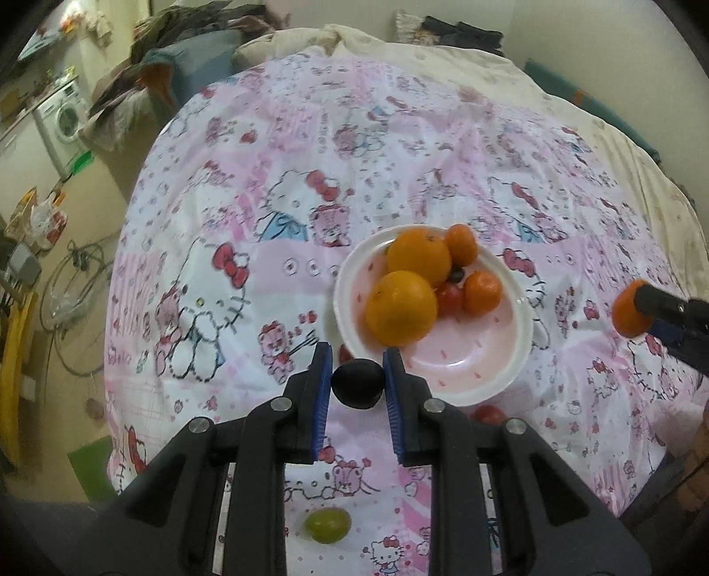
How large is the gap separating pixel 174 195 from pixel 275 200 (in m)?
0.15

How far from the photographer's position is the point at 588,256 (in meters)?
0.30

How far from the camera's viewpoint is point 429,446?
65mm

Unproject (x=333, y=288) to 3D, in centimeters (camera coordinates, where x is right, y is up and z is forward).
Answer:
(-2.2, -0.3, 25.2)

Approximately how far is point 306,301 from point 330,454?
0.436 feet

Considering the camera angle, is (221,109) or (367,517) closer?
(367,517)

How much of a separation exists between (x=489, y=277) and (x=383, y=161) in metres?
0.22

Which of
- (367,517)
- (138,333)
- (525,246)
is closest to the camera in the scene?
(367,517)

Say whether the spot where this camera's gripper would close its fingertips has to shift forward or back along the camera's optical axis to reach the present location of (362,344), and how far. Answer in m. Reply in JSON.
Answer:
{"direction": "forward", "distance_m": 0.090}

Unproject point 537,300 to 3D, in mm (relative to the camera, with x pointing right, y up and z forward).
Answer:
(207, -18, 264)

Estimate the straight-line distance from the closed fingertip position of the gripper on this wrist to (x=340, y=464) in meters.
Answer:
0.11

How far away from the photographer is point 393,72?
0.56m

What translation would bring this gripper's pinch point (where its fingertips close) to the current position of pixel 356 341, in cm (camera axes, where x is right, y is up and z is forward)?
(0.0, -1.1, 8.5)

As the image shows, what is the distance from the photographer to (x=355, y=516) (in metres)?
0.15

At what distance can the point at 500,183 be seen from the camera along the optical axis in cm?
37.9

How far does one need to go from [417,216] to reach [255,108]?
33.5cm

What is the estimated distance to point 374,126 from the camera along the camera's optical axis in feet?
1.33

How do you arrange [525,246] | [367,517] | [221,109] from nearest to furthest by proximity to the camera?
[367,517], [525,246], [221,109]

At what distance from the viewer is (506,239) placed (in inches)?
12.36

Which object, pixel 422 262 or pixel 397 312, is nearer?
pixel 397 312

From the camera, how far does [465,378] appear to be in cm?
21.8

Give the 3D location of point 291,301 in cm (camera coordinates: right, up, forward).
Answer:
(-5.8, -1.5, 24.0)

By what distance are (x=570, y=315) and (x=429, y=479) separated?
0.875 feet

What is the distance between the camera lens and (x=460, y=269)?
0.913ft

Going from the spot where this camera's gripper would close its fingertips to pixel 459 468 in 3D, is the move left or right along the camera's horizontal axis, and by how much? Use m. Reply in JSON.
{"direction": "right", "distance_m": 0.025}

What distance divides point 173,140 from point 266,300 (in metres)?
0.29

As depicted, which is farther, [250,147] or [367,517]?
[250,147]
